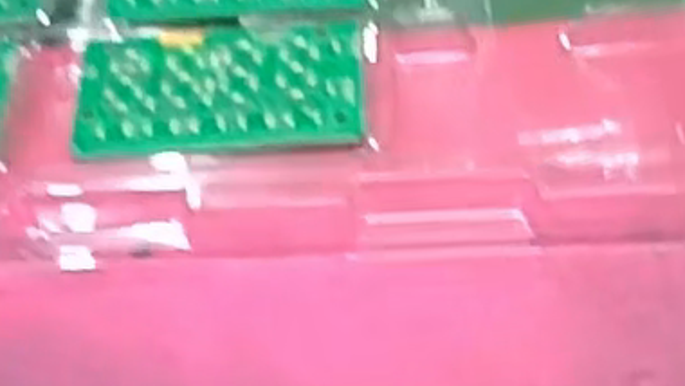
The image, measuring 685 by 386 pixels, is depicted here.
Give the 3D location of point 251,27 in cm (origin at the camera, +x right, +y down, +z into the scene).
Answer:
(-3.1, -5.6, 39.7)

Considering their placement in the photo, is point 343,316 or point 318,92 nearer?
point 343,316

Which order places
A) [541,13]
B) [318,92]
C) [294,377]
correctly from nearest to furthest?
[294,377] → [318,92] → [541,13]

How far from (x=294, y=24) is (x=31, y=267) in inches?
4.67

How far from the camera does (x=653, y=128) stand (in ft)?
1.202

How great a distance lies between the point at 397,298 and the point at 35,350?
0.102 metres

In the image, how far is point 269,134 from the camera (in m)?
0.372

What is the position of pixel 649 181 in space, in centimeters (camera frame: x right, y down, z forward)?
(9.2, -0.4, 35.2)

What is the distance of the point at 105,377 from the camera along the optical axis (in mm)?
322

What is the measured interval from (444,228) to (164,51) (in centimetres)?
11.8

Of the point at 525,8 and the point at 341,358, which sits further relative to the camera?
the point at 525,8

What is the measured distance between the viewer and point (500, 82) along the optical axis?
386mm

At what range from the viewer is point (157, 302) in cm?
33.7

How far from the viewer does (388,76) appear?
38.2 centimetres

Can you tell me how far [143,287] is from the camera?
34.1 cm

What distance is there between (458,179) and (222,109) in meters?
0.081

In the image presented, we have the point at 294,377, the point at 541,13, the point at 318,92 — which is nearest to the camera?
the point at 294,377

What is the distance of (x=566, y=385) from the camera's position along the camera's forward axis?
0.310 metres

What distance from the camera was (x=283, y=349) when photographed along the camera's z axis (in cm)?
32.3

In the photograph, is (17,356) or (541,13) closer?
(17,356)

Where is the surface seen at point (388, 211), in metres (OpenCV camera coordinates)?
(0.014, 0.006, 0.347)

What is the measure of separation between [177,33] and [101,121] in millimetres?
41

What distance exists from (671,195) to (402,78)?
0.305 feet
